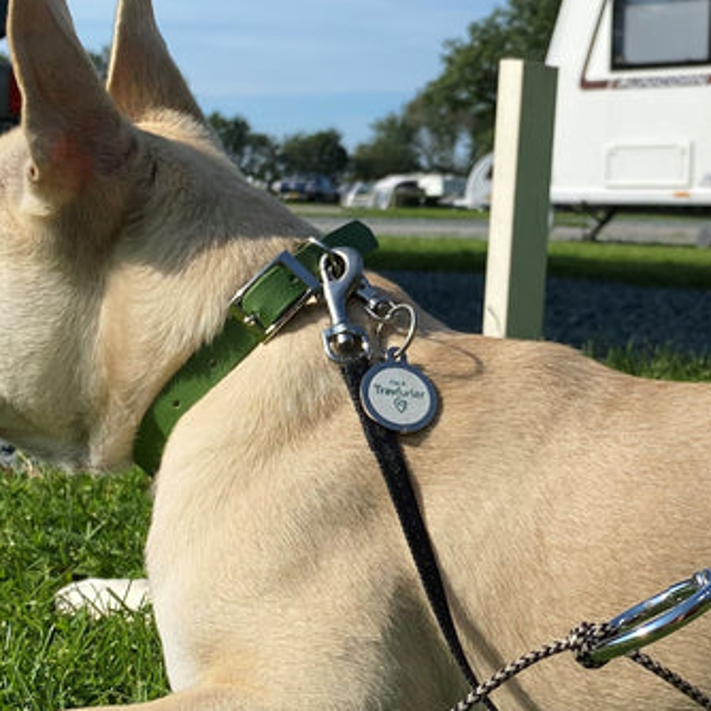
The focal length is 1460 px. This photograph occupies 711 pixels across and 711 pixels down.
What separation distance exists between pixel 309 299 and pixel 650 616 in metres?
1.32

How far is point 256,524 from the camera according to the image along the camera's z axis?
7.89 ft

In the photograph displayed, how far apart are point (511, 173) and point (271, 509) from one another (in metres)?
3.46

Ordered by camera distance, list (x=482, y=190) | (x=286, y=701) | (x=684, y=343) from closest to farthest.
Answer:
(x=286, y=701) < (x=684, y=343) < (x=482, y=190)

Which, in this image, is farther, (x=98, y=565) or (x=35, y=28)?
(x=98, y=565)

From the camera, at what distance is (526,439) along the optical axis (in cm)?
249

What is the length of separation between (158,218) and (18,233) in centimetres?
26

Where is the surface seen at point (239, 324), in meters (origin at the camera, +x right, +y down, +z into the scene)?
(-0.20, -0.05, 2.62)

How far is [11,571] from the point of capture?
3.64 meters

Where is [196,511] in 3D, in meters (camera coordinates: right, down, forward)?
(-0.26, 0.26, 2.47)

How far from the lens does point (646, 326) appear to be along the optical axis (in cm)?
932

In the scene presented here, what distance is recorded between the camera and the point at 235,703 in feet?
7.36

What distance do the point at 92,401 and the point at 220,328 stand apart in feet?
1.00

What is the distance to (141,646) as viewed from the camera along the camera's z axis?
3019mm

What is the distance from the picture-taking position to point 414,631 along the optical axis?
234 cm

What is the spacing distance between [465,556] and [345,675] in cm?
28

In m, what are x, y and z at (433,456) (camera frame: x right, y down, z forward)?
(0.13, 0.17, 2.45)

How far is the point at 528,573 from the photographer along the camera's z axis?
235cm

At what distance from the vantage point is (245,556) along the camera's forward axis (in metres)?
2.38

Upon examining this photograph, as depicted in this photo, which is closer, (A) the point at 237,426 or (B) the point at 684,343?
(A) the point at 237,426

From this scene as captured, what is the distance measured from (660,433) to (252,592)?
737 mm

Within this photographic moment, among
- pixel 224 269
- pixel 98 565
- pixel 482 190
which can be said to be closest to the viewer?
pixel 224 269

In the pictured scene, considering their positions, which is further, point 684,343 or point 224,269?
point 684,343
